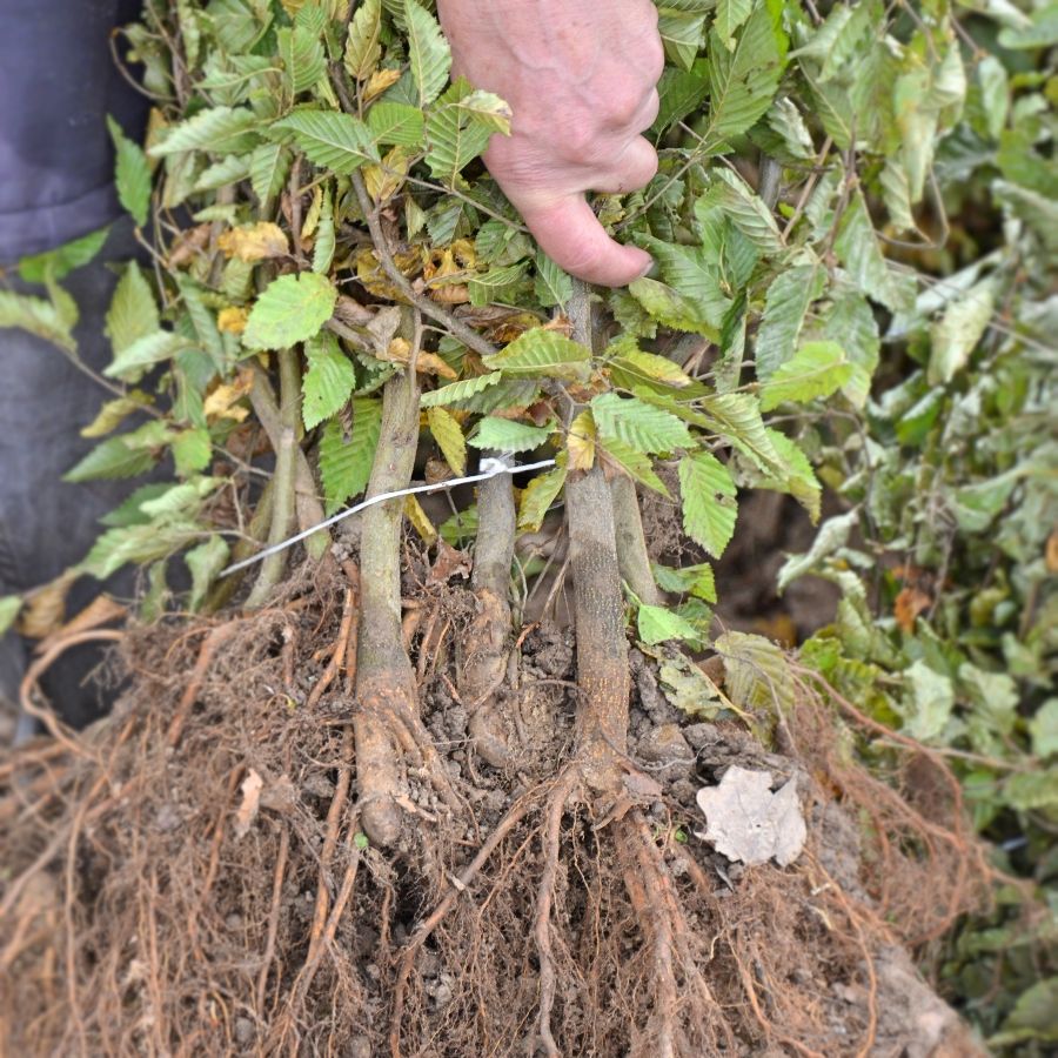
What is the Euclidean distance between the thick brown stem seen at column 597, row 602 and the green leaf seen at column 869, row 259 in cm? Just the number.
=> 19.1
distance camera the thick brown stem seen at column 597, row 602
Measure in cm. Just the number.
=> 64.0
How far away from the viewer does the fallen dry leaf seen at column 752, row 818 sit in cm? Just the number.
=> 63.9
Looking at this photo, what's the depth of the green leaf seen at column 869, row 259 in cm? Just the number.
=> 68.5
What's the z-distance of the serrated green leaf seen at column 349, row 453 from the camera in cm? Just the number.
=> 66.1
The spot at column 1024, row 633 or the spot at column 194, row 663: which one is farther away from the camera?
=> spot at column 1024, row 633
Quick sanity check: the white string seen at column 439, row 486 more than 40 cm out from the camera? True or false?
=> True
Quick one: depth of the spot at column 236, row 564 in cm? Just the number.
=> 70.2
